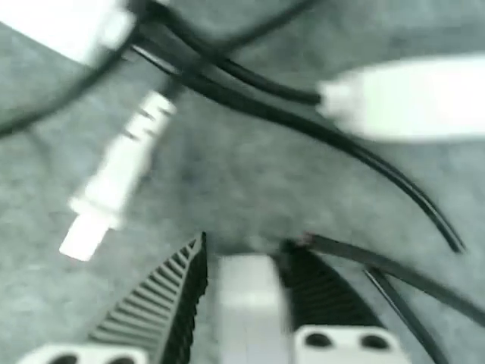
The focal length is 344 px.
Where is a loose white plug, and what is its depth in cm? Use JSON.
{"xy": [114, 174], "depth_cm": 9.4}
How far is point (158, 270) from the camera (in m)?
0.10
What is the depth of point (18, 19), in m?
0.09
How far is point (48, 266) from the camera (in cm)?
11.0
